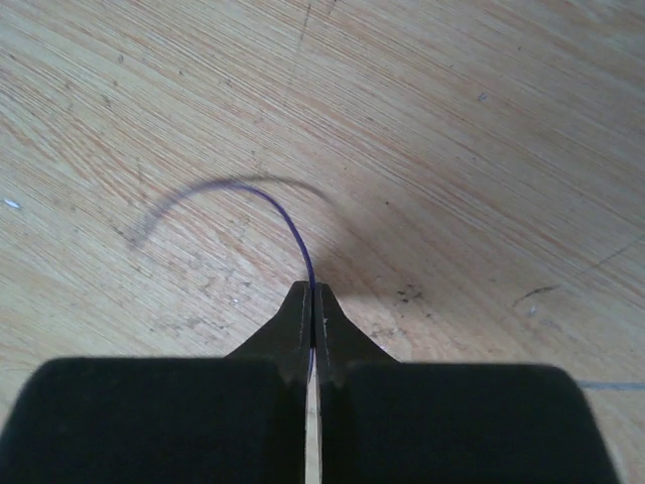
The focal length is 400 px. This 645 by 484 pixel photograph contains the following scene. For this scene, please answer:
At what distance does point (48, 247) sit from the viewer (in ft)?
0.599

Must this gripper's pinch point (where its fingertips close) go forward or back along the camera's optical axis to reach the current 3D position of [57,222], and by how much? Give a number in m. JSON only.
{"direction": "forward", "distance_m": 0.027}

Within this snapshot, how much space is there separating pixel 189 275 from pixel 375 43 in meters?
0.114

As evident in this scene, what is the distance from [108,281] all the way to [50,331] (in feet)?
0.172

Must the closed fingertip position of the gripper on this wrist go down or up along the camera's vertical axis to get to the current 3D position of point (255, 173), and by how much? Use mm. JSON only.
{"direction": "up", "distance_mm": 42}

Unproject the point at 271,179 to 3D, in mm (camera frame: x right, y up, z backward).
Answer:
(-14, 21, -144)

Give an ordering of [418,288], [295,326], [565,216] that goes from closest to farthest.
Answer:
1. [295,326]
2. [565,216]
3. [418,288]

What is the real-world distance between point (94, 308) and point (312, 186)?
0.125 metres

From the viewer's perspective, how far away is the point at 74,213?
0.172m

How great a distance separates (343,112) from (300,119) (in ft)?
0.049

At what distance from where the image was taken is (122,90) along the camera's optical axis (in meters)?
0.148

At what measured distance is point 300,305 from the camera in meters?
0.114

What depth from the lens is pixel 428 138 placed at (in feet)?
0.413

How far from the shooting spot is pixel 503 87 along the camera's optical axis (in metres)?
0.116

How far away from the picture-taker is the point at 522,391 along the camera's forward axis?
30 millimetres

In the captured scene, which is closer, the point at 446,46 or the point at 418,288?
the point at 446,46

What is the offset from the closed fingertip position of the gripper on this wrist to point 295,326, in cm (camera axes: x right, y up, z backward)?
(0.2, -0.4, 5.3)

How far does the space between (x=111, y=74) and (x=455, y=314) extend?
0.155 m

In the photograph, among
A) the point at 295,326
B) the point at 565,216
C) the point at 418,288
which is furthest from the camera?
the point at 418,288

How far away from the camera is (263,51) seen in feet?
0.428

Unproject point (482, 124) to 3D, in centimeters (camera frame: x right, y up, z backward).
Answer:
(5.4, 3.5, -12.0)

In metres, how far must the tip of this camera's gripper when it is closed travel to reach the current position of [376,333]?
0.037

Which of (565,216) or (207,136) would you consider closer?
(565,216)

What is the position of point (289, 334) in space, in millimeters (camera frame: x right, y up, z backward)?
(-5, -22, -91)

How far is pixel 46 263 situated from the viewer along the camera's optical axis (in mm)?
186

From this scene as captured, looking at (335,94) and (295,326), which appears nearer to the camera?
(295,326)

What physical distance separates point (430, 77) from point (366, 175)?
37mm
